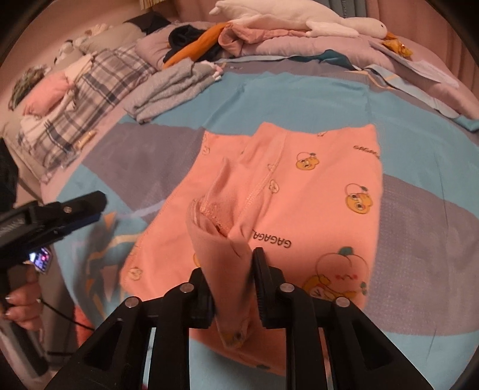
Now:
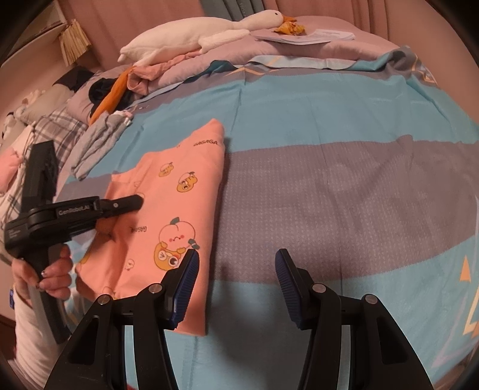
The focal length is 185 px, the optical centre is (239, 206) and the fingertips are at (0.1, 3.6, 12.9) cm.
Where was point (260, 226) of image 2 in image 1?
[400, 272]
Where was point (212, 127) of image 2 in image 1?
[372, 134]
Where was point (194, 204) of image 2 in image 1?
[371, 235]
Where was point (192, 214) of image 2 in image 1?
[369, 248]
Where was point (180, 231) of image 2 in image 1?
[353, 268]
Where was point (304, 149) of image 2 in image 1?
[433, 199]
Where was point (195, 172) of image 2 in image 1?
[368, 189]
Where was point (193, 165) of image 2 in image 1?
[362, 178]
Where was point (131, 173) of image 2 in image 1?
[242, 143]
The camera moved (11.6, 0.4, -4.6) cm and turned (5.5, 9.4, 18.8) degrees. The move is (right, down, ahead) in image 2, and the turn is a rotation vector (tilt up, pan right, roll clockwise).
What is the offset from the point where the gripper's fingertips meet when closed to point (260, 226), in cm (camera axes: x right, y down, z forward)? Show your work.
In image 1: (400, 272)
Lens distortion: too large to triangulate
Depth by eye ~ 17.3 cm
Right of the camera = (x - centre x) * depth / focal length = (260 - 239) * 17.3 / 185 = 2.0 cm
Down from the camera = (y - centre y) * depth / focal length = (226 - 206) * 17.3 / 185 = 1.9 cm
From the fingertips = (right, down, depth) - fingertips = (2.0, 1.9, 17.3) - (0.1, 3.6, 12.9) = (1.9, -1.7, 4.4) cm
Would closing now pinch that exact spot? no
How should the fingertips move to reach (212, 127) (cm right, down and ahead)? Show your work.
In image 1: (372, 134)
Lens distortion: too large to triangulate
Depth by eye ~ 22.7 cm
Right of the camera ~ -3.6 cm
Down from the camera ~ -10.5 cm
From the fingertips = (right, down, depth) - fingertips = (-3.6, -10.5, 22.7) - (0.1, 3.6, 12.9) = (-3.7, -14.1, 9.8) cm
Would closing now pinch that exact spot? no
